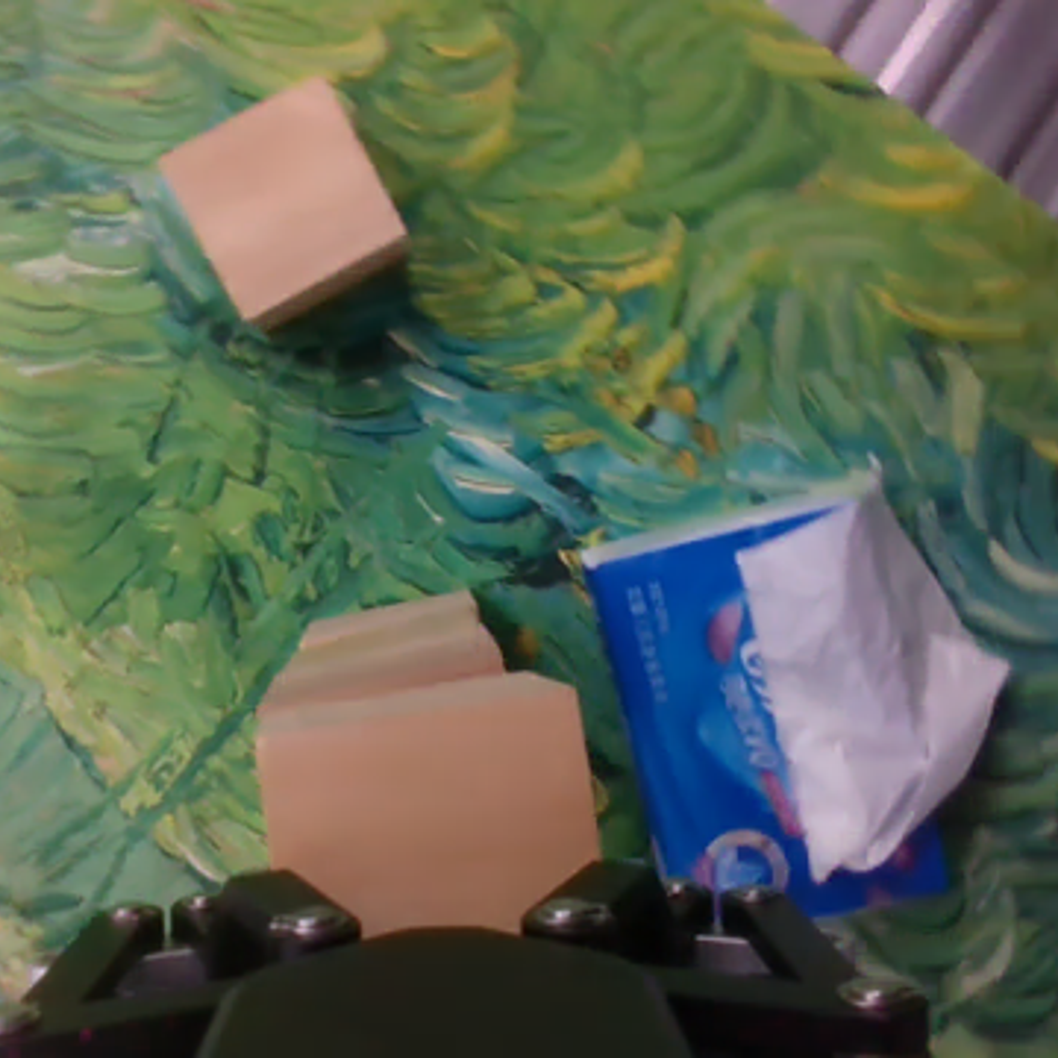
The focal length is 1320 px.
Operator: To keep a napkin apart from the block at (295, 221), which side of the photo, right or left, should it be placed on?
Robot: right
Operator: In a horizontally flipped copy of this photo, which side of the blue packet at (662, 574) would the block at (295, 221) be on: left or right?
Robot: right
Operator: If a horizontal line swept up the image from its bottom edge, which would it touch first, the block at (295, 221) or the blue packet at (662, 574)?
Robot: the blue packet
